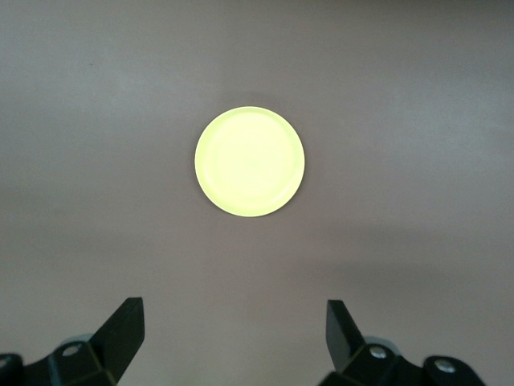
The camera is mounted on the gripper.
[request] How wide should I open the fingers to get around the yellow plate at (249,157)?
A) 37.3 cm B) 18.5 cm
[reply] B) 18.5 cm
